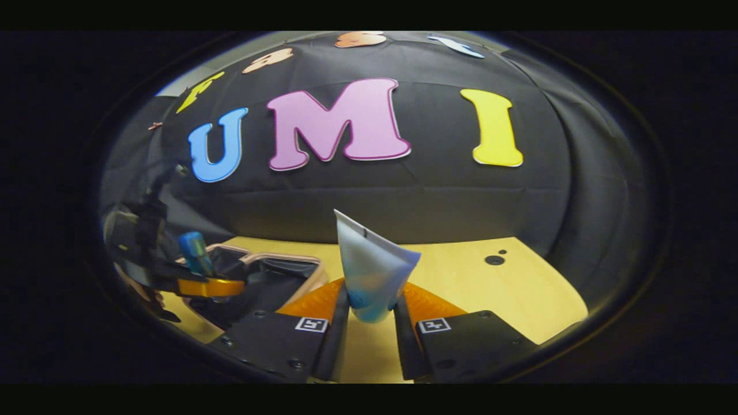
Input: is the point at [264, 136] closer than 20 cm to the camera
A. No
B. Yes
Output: A
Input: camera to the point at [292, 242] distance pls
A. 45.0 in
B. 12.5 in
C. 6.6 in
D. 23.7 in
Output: D
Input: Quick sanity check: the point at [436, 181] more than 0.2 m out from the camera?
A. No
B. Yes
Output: B
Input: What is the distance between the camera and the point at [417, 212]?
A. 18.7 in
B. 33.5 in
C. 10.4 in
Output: A
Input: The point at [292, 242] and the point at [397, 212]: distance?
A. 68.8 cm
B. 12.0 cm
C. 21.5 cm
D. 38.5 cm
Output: D
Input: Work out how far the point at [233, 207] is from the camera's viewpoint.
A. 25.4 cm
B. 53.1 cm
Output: B
